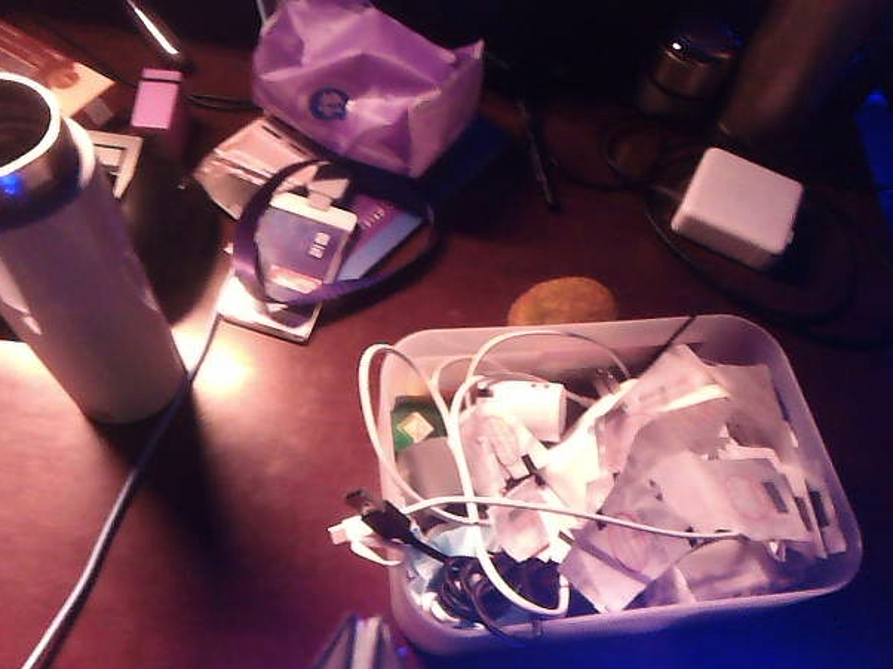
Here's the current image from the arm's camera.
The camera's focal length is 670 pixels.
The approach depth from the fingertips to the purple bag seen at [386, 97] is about 0.408m.
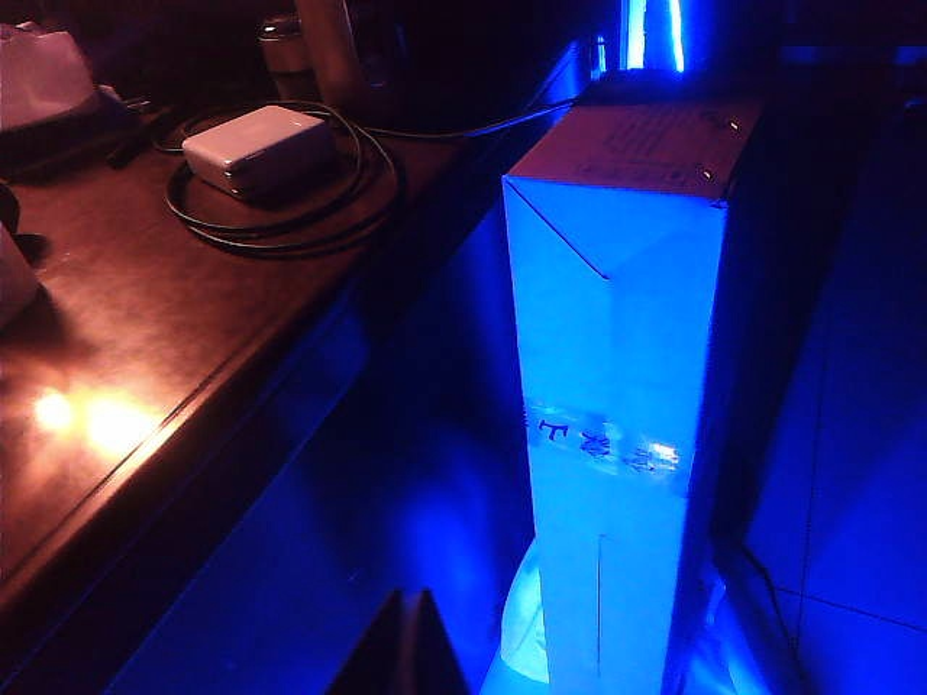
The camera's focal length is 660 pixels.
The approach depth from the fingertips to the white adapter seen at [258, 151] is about 0.364m.
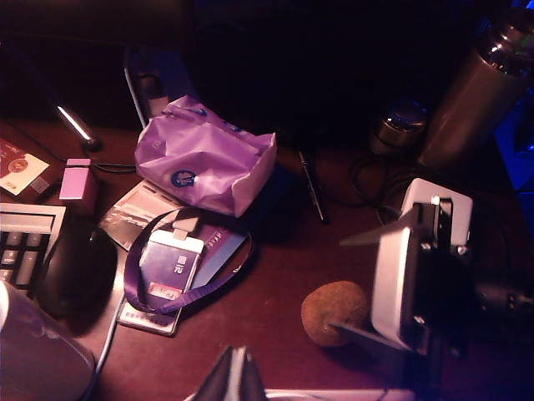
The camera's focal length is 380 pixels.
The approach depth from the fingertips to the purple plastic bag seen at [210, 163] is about 0.309m.
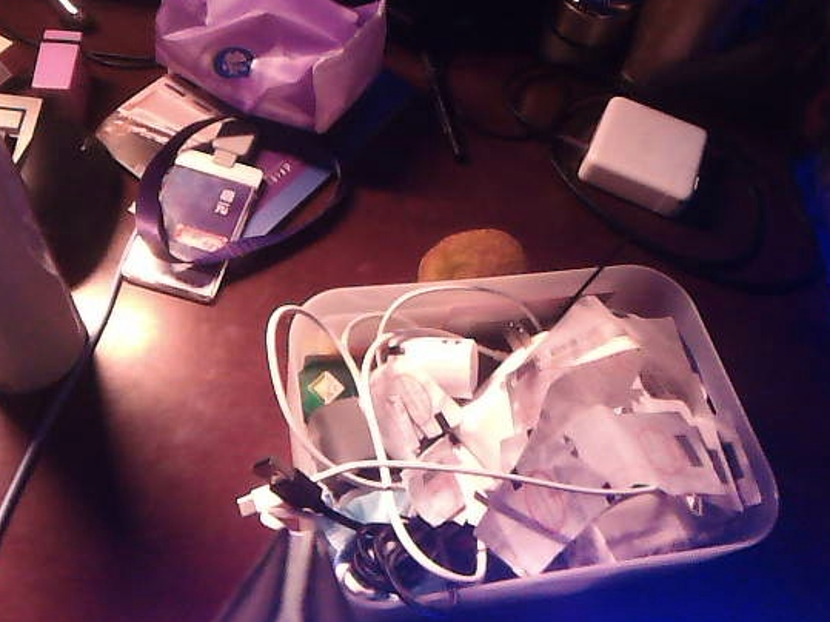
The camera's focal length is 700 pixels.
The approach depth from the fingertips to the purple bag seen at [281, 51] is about 0.409m.
